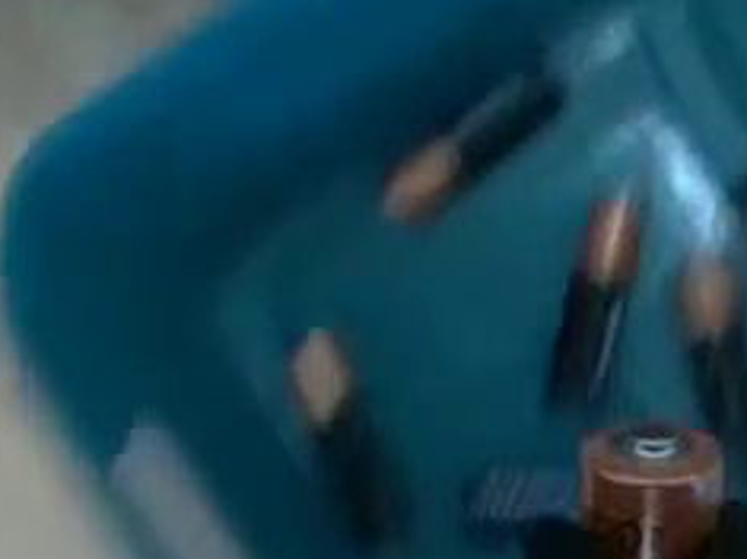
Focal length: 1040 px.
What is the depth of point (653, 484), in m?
0.10
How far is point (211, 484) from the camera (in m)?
0.21
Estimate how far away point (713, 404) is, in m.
0.24
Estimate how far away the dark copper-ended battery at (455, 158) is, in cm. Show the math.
Real size ≈ 5.0 cm
Opposite edges: (386, 214), (555, 80)
Apparent size = √((555 - 386)² + (214 - 80)²) = 216 px
Depth = focal length × real size / apparent size = 1040 × 5.0 / 216 = 24.1 cm
